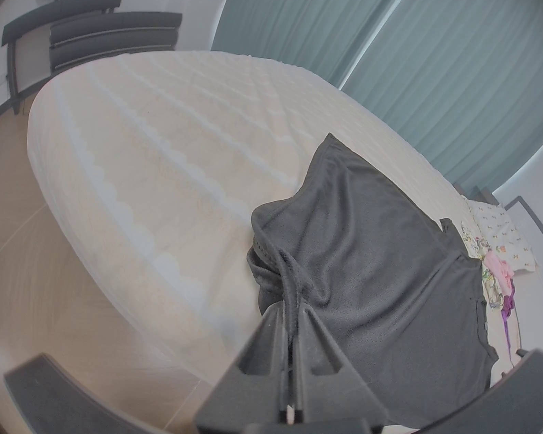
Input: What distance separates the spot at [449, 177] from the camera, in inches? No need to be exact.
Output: 46 inches.
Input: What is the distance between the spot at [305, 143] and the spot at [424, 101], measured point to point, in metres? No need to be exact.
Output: 1.57 metres.
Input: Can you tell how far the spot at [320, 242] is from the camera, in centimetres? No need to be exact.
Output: 17 centimetres.
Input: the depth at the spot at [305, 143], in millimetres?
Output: 288 millimetres.
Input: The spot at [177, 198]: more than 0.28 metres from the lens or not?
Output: No.
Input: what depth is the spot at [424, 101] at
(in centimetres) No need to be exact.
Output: 96 centimetres.
